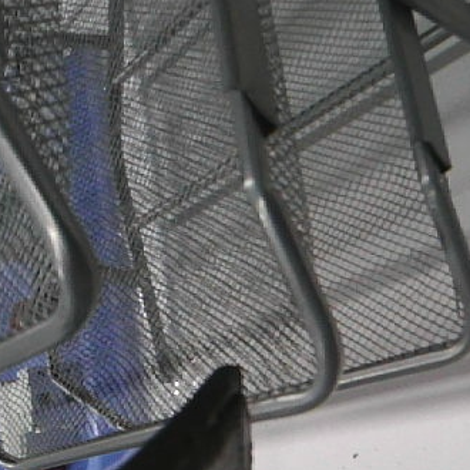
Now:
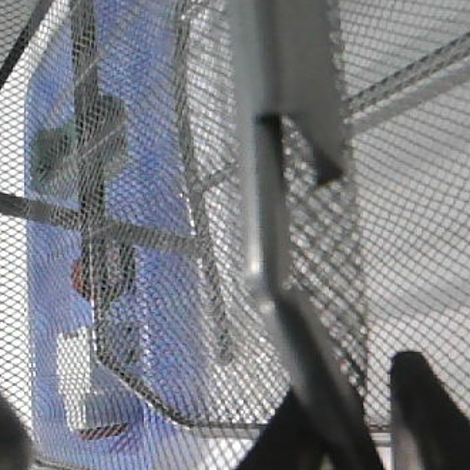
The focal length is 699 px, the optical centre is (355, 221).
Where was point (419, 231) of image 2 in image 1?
[330, 240]
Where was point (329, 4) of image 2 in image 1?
[264, 28]
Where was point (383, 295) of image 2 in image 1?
hidden
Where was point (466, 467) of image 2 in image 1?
on the gripper
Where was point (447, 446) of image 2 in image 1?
on the gripper
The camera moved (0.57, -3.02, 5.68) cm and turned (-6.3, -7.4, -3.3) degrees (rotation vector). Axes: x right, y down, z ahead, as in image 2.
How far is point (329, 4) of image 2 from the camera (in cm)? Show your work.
Match in image 1: (264, 28)
Lens distortion: small
With the camera's turn undone = (264, 28) rotated by (6.3, 7.4, 3.3) degrees = (367, -58)
Disparity in y = -58 - 4 = -62 px
Pixels from centre = -58 - 221 = -279 px
Depth = (focal length · move down - pixels from centre · move ahead) / disparity = (699 · (-3.02) - (-279) · 5.68) / (-62) = (-2110.98 - (-1584.72)) / (-62) = -526.26 / (-62) = 8.5 cm
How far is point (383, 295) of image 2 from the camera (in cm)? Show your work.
Match in image 1: hidden, so can't triangulate
Depth ≈ 26.6 cm
